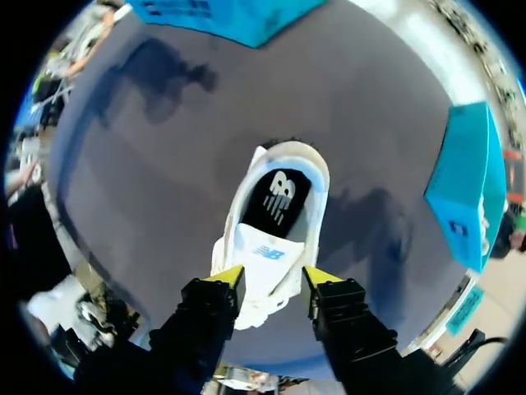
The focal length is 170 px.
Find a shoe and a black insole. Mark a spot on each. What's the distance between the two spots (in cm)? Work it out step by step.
Shoe: at (273, 226), depth ≈ 20.6 cm
Black insole: at (274, 206), depth ≈ 20.2 cm
Difference across the image ≈ 2.5 cm
Depth difference = 20.6 - 20.2 = 0.4 cm
Total distance = √(difference across the image² + depth difference²) = √(2.5² + 0.4²) = 2.5 cm
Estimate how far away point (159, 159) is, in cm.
22.1
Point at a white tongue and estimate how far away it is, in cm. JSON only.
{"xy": [267, 255], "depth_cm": 15.4}
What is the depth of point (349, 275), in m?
0.276
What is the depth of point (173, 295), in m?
0.267
